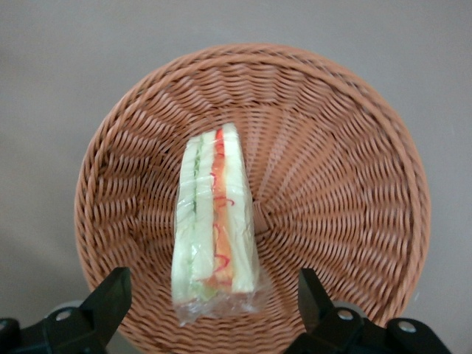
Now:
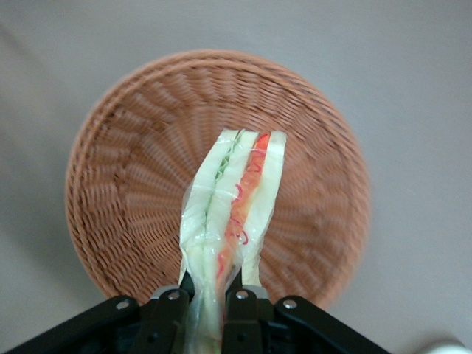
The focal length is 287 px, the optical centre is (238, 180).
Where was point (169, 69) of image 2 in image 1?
[146, 93]
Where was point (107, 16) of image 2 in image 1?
[62, 65]
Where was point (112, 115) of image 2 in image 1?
[103, 164]
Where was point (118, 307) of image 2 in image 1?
on the gripper
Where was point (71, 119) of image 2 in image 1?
[62, 187]
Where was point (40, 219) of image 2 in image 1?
[65, 305]
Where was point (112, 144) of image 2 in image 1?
[114, 196]
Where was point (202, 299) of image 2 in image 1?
moved
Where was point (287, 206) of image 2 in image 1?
[325, 194]
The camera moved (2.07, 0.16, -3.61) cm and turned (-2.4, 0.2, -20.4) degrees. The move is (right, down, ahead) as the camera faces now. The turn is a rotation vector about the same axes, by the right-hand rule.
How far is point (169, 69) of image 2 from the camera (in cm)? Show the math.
Same point in image 1: (146, 93)
Lens distortion: small
With the camera's turn undone = (146, 93) rotated by (2.4, -0.2, 20.4) degrees = (182, 52)
Shift in y = 52 - 69 = -17 px
Pixels from centre = 52 - 180 = -128 px
Depth = (focal length · move down - pixels from centre · move ahead) / shift = (287 · 0.16 - (-128) · (-3.61)) / (-17) = (45.92 - 462.08) / (-17) = -416.16 / (-17) = 24.5 cm
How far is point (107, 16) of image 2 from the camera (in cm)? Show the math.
Same point in image 1: (62, 65)
Lens distortion: small
With the camera's turn undone = (62, 65) rotated by (2.4, -0.2, 20.4) degrees = (111, -5)
Shift in y = -5 - 16 = -21 px
Pixels from centre = -5 - 180 = -185 px
Depth = (focal length · move down - pixels from centre · move ahead) / shift = (287 · 0.16 - (-185) · (-3.61)) / (-21) = (45.92 - 667.85) / (-21) = -621.93 / (-21) = 29.6 cm
